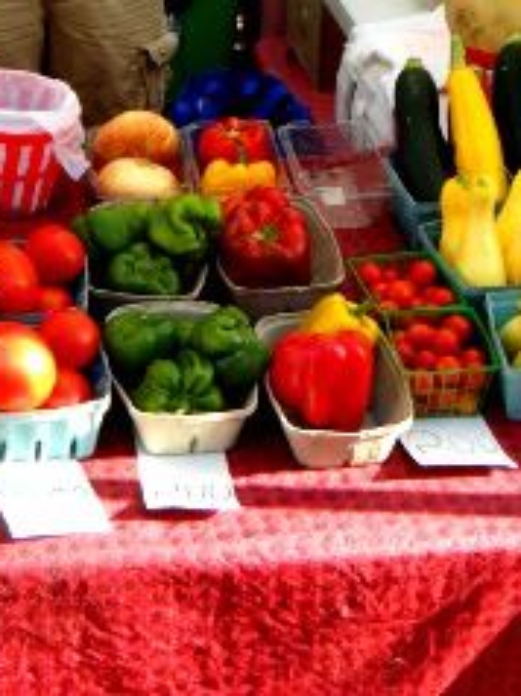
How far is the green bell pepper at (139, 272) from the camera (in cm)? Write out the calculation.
Endpoints: (105, 273), (179, 274)
Actual size ~ 11.8 cm
Size in pixels = sqrt((179 - 105)**2 + (274 - 273)**2) = 74 px
Focal length ~ 1290 px
Distance from the camera = focal length * actual size / size in pixels = 1290 * 11.8 / 74 = 205.7 cm
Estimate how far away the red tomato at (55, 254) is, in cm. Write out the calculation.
Endpoints: (55, 223), (55, 286)
Actual size ~ 9.9 cm
Size in pixels = 286 - 223 = 63 px
Distance from the camera = focal length * actual size / size in pixels = 1290 * 9.9 / 63 = 202.7 cm
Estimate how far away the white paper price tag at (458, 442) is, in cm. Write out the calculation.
Endpoints: (400, 442), (500, 443)
Actual size ~ 14.5 cm
Size in pixels = sqrt((500 - 400)**2 + (443 - 442)**2) = 100 px
Distance from the camera = focal length * actual size / size in pixels = 1290 * 14.5 / 100 = 187.1 cm
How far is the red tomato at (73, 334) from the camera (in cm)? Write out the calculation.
Endpoints: (71, 307), (71, 368)
Actual size ~ 8.8 cm
Size in pixels = 368 - 307 = 61 px
Distance from the camera = focal length * actual size / size in pixels = 1290 * 8.8 / 61 = 186.1 cm
